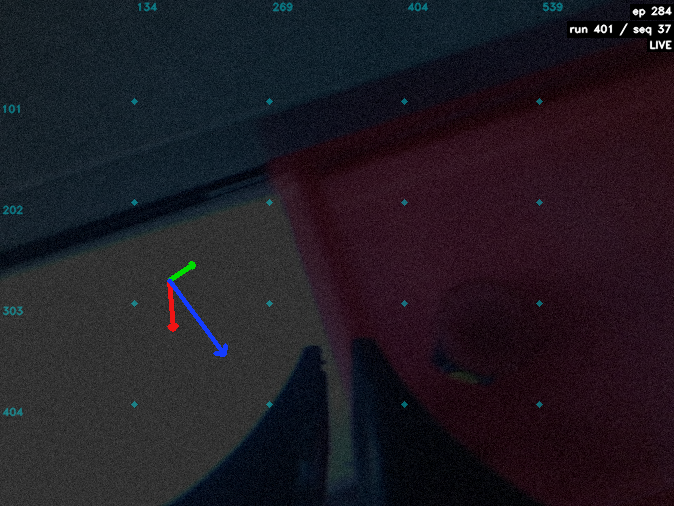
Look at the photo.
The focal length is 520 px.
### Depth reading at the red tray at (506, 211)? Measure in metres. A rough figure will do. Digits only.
0.28

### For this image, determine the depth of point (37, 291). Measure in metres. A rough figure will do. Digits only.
0.31

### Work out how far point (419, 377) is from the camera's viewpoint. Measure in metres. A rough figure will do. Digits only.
0.27

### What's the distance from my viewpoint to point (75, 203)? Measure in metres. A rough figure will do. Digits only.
0.24

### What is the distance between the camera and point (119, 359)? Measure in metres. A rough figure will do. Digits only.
0.29

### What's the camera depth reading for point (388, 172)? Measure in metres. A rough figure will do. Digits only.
0.30

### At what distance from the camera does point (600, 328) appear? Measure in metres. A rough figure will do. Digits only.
0.26

